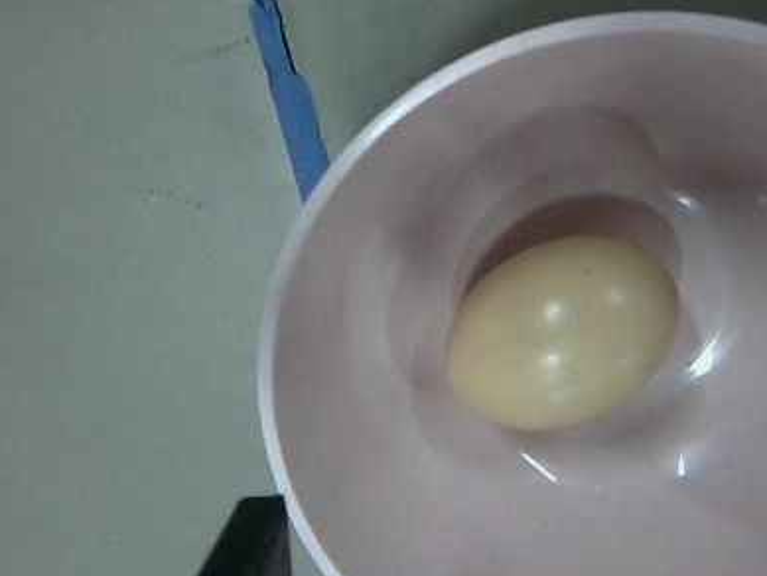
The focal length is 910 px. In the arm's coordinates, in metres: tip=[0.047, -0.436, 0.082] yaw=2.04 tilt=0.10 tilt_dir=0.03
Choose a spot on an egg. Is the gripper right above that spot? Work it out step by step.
Egg: at (566, 328)
Where the gripper would land: (555, 398)
Gap right in the picture ≈ 0.002 m
Gap up in the picture ≈ 0.016 m
Picture right, in the arm's axes = (cos(yaw), sin(yaw)) = (cos(2.04), sin(2.04)) = (-0.452, 0.892)
Picture up, in the arm's axes = (-sin(yaw), cos(yaw)) = (-0.892, -0.452)
Move = gap right · picture right + gap up · picture up = 0.002 · (-0.452, 0.892) + 0.016 · (-0.892, -0.452) = (-0.015, -0.005) m
Goal = tip + move = (0.047, -0.436) + (-0.015, -0.005) = (0.032, -0.441) m
Distance to move = √((-0.015)² + (-0.005)²) = 0.016 m
Lined up (within 0.02 m)? 0.016 < 0.02, so yes
